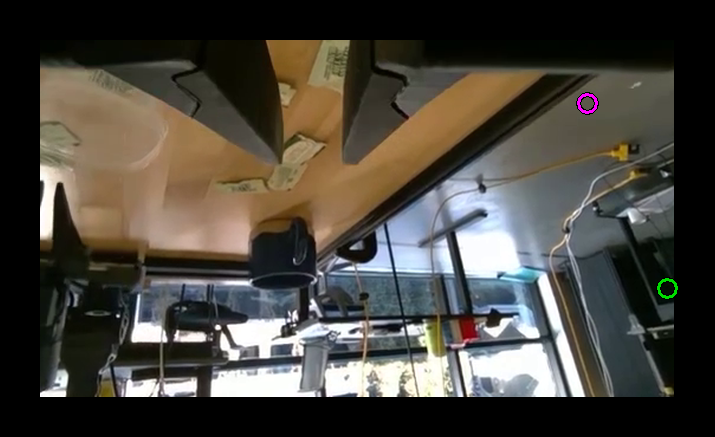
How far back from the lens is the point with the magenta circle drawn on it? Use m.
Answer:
1.86 m
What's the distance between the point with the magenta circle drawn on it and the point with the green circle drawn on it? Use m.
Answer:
2.45 m
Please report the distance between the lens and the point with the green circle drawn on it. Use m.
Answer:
3.35 m
